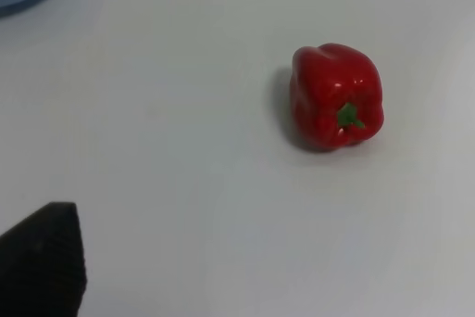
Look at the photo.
The z-distance from the camera to the red pepper is 16.5 inches.
A grasp on the red pepper requires a jaw opening of about 2.8 inches.
